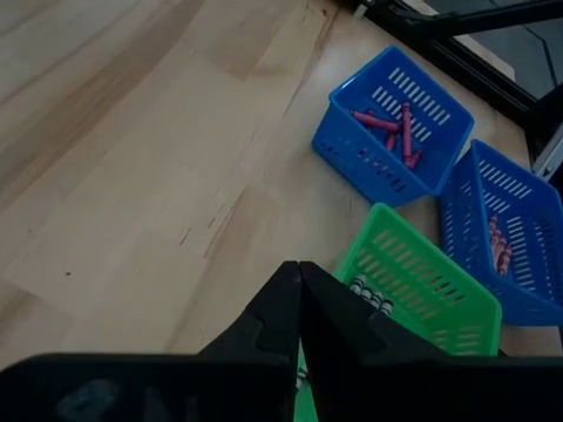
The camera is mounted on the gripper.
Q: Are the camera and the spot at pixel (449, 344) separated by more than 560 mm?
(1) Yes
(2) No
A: (2)
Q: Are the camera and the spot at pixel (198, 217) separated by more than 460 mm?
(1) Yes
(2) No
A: (2)
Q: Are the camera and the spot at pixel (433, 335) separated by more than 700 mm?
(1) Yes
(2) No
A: (2)
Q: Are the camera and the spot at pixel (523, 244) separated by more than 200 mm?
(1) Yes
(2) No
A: (1)
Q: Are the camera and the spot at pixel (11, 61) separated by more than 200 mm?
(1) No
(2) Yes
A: (2)
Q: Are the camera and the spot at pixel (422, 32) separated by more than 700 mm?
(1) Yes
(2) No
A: (2)
